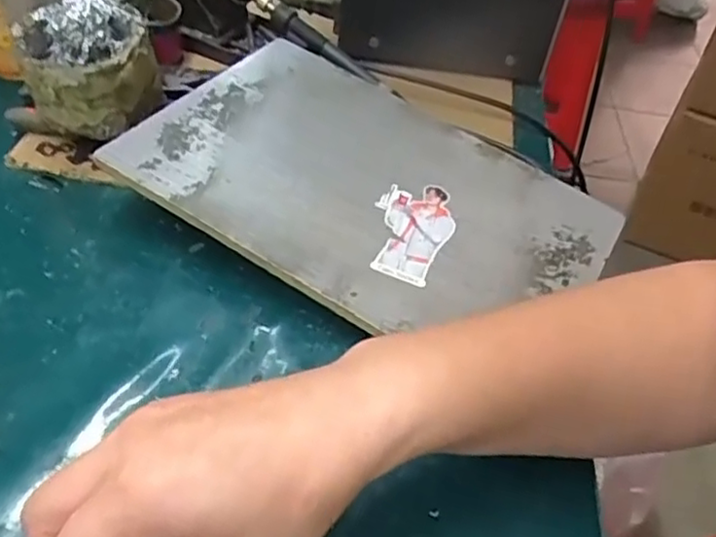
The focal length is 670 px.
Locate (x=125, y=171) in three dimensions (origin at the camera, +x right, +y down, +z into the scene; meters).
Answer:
(-0.143, -0.060, 0.412)

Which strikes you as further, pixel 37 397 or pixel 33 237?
pixel 33 237

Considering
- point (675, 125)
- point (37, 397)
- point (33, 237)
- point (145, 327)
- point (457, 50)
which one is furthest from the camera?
point (675, 125)

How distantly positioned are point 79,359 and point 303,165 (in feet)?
0.602

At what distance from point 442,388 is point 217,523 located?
3.53 inches

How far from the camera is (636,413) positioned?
0.992 feet

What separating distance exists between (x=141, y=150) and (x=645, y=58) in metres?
2.459

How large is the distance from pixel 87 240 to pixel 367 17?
12.39 inches

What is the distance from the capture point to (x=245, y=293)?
407 mm

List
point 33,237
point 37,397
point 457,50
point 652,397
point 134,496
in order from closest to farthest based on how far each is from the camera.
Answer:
point 134,496
point 652,397
point 37,397
point 33,237
point 457,50

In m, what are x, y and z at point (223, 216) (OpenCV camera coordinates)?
(-0.081, -0.031, 0.400)

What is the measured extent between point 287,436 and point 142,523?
53 mm

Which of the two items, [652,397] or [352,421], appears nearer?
[352,421]

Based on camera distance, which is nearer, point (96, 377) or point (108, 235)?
point (96, 377)

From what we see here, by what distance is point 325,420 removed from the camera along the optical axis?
23.4 cm

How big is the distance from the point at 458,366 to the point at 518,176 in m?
0.259

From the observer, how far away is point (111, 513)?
0.213 meters

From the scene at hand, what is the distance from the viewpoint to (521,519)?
31.5 cm

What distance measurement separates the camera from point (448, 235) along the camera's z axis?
422mm

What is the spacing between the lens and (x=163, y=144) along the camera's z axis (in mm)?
433

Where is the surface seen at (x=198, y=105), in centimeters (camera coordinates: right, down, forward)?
(-11.0, -11.3, 46.3)

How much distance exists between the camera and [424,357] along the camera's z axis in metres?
0.253

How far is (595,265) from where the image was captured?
16.99 inches
